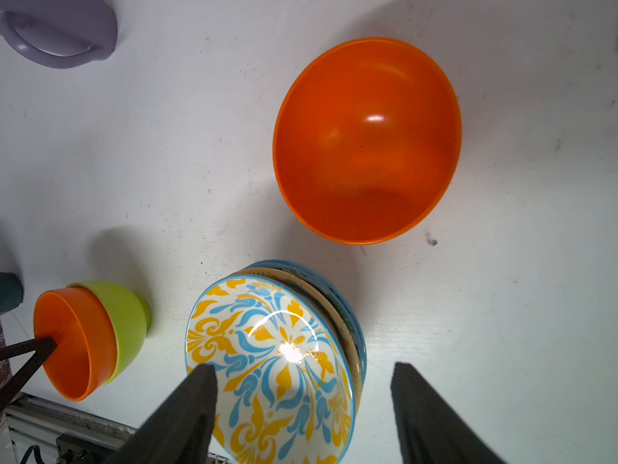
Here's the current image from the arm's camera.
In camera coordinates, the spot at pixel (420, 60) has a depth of 0.140 meters.
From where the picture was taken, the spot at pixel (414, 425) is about 0.080 meters away.
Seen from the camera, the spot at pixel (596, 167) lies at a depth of 0.163 meters.
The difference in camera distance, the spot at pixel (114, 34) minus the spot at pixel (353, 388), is 0.145 meters.
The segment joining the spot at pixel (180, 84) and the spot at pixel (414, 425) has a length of 0.318 meters.
